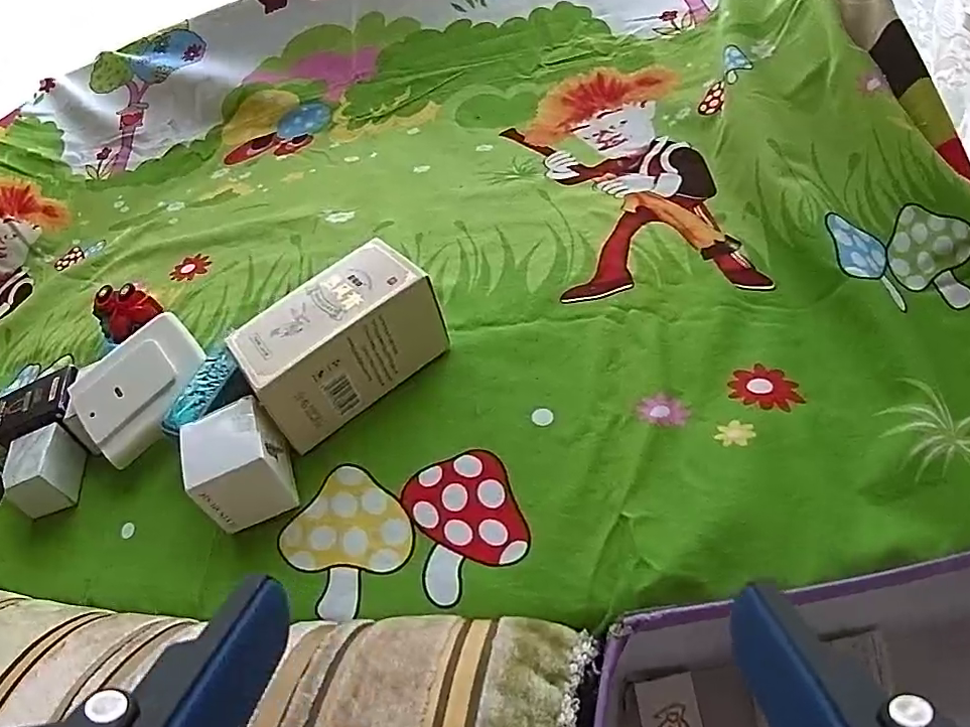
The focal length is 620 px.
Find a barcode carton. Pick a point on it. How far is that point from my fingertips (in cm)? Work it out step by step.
Where the fingertips would meet: at (517, 578), depth ≈ 12.9 cm
Barcode carton: at (365, 324), depth ≈ 27.5 cm
Ahead = object depth − fingertip depth = 27.5 − 12.9 = 14.6 cm
Right of the fingertips ≈ -6.8 cm
Down from the fingertips ≈ -7.4 cm
Distance = √(ahead² + right² + down²) = √(14.6² + (-6.8)² + (-7.4)²) = 17.7 cm
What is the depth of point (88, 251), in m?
0.487
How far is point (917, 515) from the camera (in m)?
0.221
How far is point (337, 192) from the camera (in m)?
0.446
